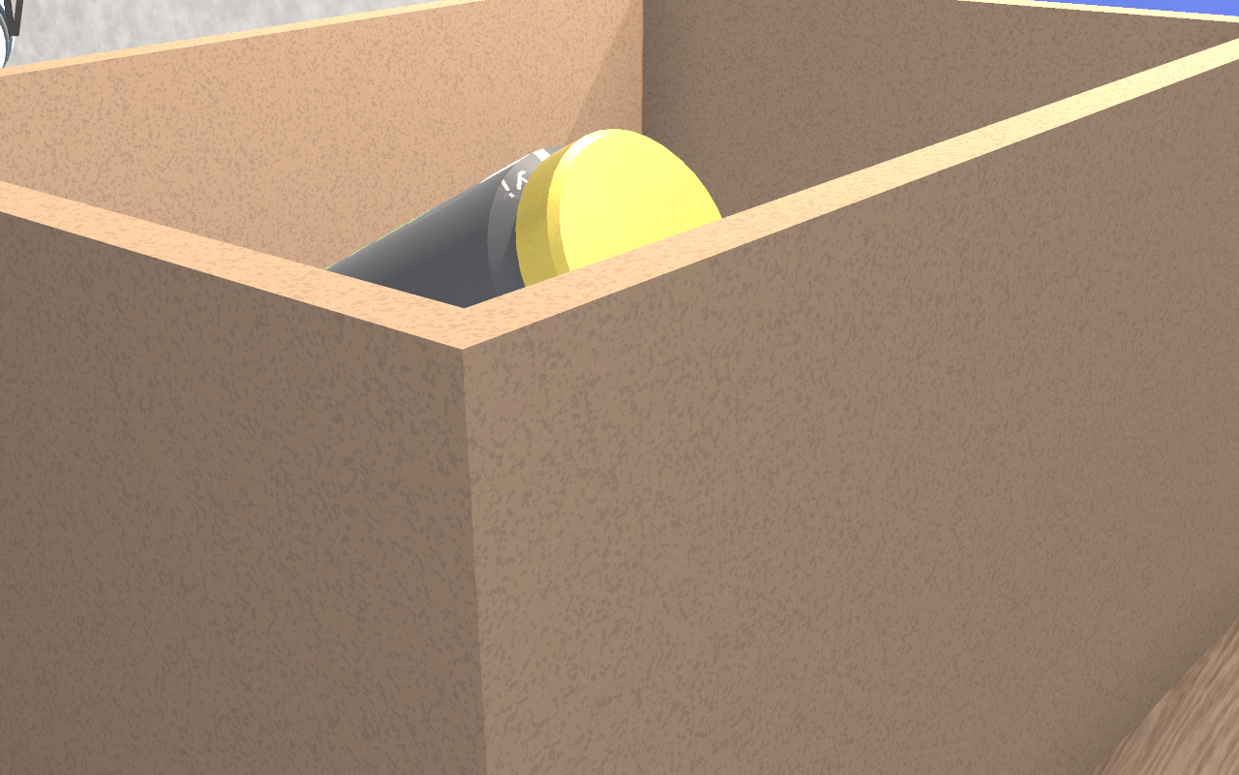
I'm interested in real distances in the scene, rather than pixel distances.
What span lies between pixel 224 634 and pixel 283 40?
294 millimetres

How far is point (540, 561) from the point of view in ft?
0.851

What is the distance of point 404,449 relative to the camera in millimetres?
250

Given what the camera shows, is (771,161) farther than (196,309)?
Yes

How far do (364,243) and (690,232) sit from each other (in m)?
0.321

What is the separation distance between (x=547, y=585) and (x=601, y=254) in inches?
4.12

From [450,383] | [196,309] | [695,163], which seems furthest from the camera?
[695,163]

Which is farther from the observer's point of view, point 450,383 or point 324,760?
point 324,760

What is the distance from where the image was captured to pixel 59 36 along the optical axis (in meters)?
4.756

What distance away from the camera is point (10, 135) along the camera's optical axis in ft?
1.555

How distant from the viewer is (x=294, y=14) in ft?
13.509

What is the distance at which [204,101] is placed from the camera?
1.719 feet

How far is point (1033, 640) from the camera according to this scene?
1.427 feet

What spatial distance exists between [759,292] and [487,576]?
0.079 m

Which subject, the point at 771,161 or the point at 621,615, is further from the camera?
the point at 771,161

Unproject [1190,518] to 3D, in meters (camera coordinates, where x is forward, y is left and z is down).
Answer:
(0.517, -0.190, 0.044)

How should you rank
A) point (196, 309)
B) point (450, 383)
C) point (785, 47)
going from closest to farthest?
1. point (450, 383)
2. point (196, 309)
3. point (785, 47)

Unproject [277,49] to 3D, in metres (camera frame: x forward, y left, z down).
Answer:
(0.542, 0.119, -0.118)

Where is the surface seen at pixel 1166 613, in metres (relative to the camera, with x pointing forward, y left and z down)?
(0.521, -0.184, 0.076)

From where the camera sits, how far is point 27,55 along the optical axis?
4884 mm

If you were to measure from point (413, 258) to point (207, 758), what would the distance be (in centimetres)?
12.4

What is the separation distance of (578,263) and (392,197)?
0.273m

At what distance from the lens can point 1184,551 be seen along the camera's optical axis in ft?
1.707
